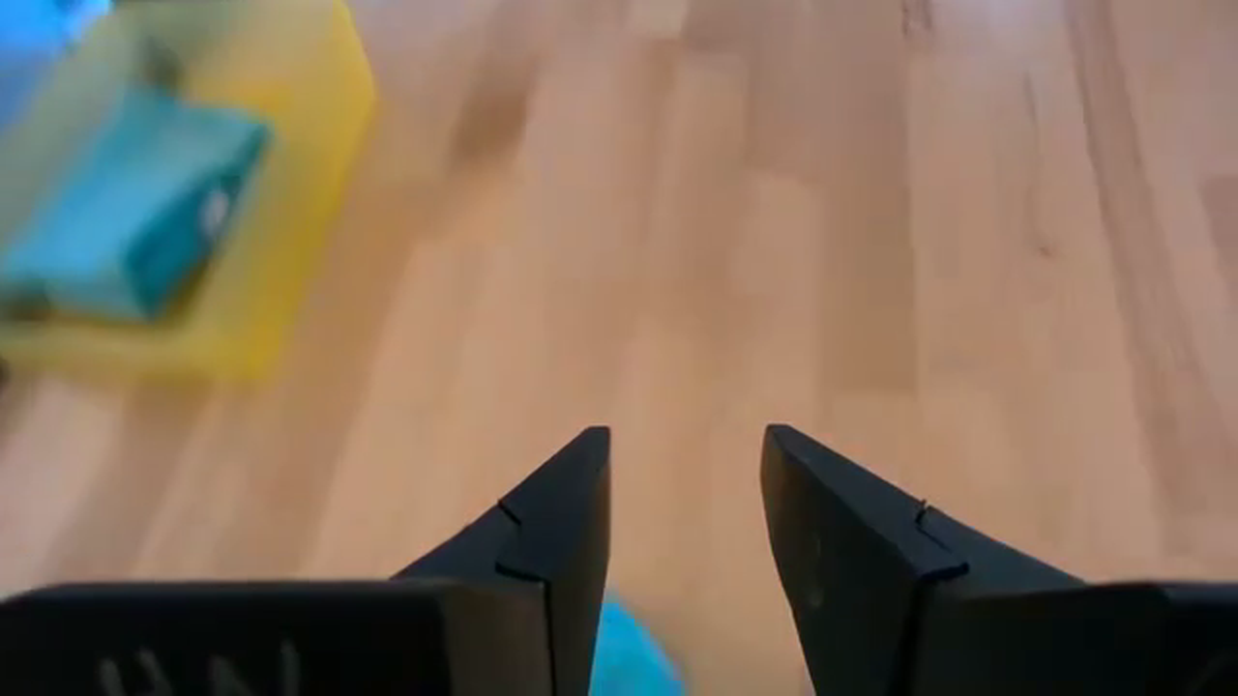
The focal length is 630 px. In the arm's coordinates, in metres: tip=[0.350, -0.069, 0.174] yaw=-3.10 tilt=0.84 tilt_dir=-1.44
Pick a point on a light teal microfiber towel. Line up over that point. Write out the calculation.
Light teal microfiber towel: pixel (118, 238)
Where the gripper would land: (693, 596)
Offset right in the picture: about -0.308 m
Offset up in the picture: about 0.186 m
Picture right, in the arm's axes = (cos(yaw), sin(yaw)) = (cos(-3.10), sin(-3.10)) = (-0.999, -0.042)
Picture up, in the arm's axes = (-sin(yaw), cos(yaw)) = (0.042, -0.999)
Move = offset right * picture right + offset up * picture up = -0.308 * (-0.999, -0.042) + 0.186 * (0.042, -0.999) = (0.316, -0.173) m
Goal = tip + move = (0.350, -0.069) + (0.316, -0.173) = (0.666, -0.242) m
Length of the move = sqrt(0.316^2 + (-0.173)^2) = 0.360 m
Lined up already (within 0.02 m)? 0.360 >= 0.02, so no
